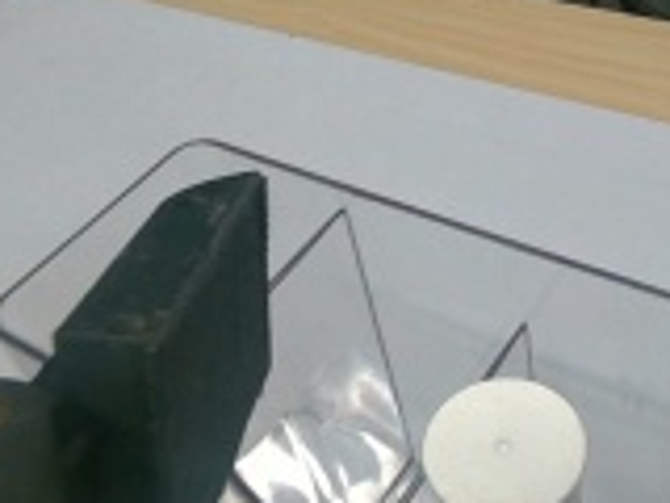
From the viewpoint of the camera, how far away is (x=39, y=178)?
38.9cm

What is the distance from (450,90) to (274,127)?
0.245ft

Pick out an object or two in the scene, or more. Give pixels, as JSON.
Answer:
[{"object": "white cylinder", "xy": [504, 488]}]

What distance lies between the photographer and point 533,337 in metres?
0.175

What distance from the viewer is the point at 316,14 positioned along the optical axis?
0.476 m

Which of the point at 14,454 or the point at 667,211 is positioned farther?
the point at 667,211

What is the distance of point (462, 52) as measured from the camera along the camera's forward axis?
1.386 ft

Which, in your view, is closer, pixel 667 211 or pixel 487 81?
pixel 667 211

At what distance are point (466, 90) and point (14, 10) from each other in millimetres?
272

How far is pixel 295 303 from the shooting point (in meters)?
0.190

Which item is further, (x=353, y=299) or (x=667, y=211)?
(x=667, y=211)

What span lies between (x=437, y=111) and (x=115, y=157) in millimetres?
136

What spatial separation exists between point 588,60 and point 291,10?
0.169 m

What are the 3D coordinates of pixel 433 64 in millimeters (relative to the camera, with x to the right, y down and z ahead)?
(47, -88, 420)

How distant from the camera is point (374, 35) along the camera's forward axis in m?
0.451

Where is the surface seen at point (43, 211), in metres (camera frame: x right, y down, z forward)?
(-0.112, -0.016, 0.371)

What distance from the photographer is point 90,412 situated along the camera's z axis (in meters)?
0.075

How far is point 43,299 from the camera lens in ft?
0.610
